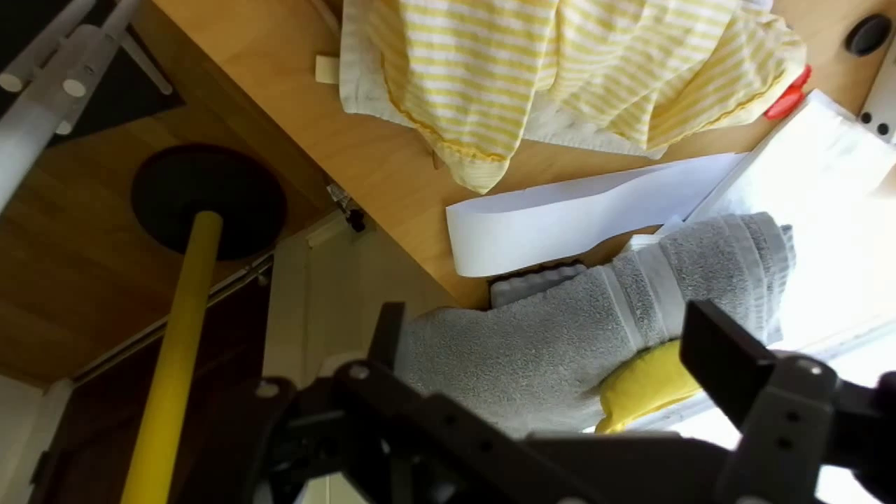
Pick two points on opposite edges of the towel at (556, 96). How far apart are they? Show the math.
Actual size ≈ 31.9 cm
Endpoints: (341, 96), (784, 96)
Apparent size = 784 - 341 = 443 px
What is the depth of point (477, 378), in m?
0.535
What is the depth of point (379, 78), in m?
0.356
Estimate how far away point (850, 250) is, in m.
0.641
